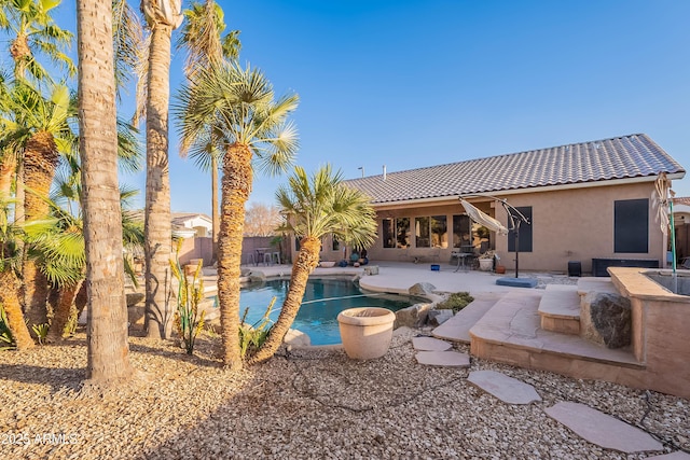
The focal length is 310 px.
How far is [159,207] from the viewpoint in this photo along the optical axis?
15.6ft

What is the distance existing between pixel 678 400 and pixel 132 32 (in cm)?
944

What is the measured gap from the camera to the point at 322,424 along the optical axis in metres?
2.61

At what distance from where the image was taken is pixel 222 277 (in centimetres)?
345

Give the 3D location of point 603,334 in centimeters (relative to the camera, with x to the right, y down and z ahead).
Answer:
(310, 126, 368)

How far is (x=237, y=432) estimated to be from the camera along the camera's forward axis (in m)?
2.49

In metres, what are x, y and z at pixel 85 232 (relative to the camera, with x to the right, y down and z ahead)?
(-2.60, 0.02, 3.07)

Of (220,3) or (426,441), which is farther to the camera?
(220,3)

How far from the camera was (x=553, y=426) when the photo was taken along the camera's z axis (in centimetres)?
263

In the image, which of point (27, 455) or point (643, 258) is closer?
point (27, 455)

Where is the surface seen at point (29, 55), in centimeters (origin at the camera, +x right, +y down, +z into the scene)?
(-630, -349, 612)

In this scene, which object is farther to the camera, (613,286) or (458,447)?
(613,286)

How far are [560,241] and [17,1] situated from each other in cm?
1572

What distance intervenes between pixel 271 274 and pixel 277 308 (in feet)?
17.5

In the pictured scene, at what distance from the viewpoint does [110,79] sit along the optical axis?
3.24 m

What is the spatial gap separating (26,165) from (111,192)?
2.59 meters

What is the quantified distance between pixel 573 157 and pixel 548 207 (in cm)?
425

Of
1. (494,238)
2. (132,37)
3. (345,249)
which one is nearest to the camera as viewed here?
(132,37)

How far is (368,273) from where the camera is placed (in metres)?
12.7

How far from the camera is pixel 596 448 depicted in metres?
2.35

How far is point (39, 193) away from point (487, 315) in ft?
23.3

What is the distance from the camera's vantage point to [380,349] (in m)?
4.07

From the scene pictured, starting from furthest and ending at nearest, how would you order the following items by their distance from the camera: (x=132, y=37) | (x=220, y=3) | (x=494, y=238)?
(x=494, y=238) → (x=220, y=3) → (x=132, y=37)
